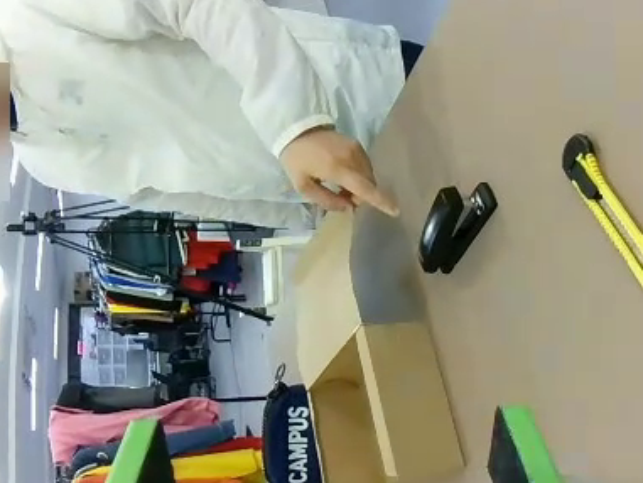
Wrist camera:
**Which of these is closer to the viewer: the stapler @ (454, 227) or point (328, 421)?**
the stapler @ (454, 227)

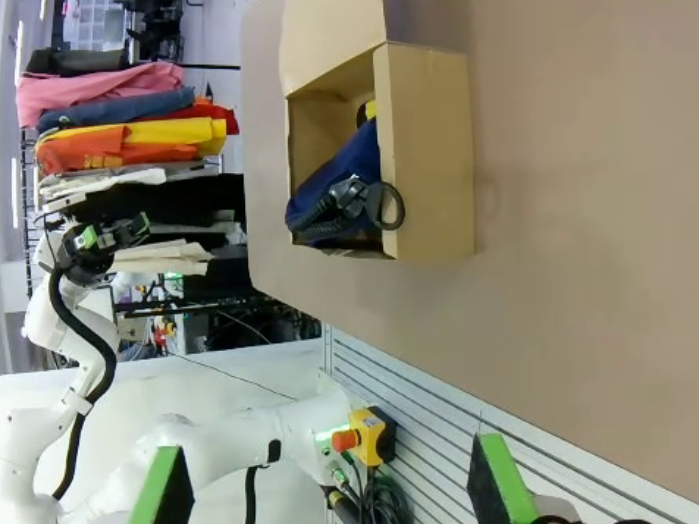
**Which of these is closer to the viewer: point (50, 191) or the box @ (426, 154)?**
the box @ (426, 154)

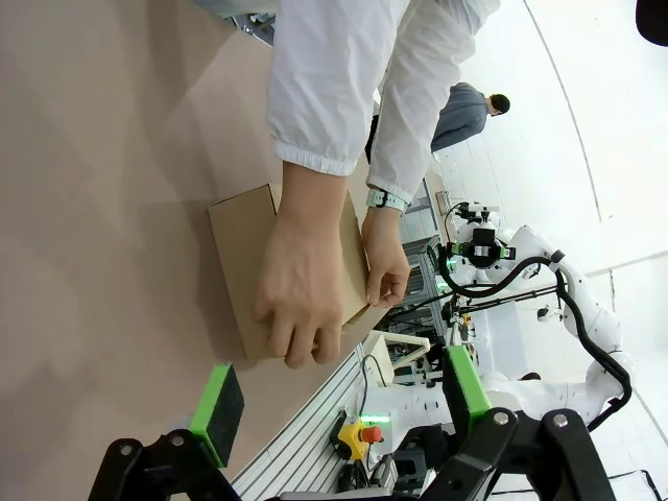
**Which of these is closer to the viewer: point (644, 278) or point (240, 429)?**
point (240, 429)

